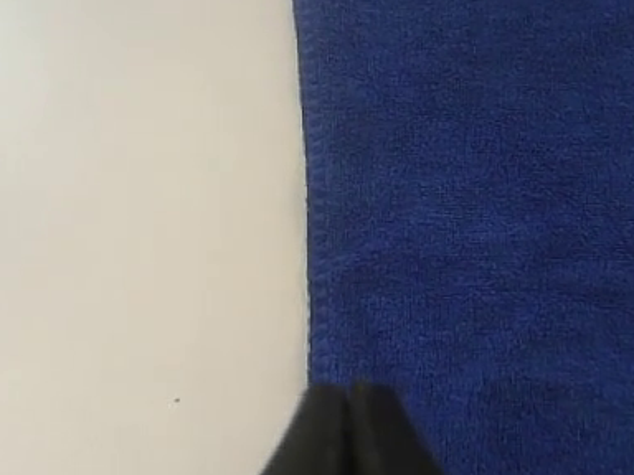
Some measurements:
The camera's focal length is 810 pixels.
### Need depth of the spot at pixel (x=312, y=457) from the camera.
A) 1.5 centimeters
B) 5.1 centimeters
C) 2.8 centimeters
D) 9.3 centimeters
D) 9.3 centimeters

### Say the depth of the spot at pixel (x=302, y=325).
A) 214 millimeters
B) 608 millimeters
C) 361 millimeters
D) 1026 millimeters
A) 214 millimeters

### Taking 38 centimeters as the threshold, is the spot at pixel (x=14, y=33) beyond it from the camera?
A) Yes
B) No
B) No

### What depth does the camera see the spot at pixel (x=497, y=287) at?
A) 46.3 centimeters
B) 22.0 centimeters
B) 22.0 centimeters

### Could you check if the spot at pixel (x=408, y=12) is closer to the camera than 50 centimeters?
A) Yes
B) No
A) Yes

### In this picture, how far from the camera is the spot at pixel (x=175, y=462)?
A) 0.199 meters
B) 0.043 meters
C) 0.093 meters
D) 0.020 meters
A) 0.199 meters

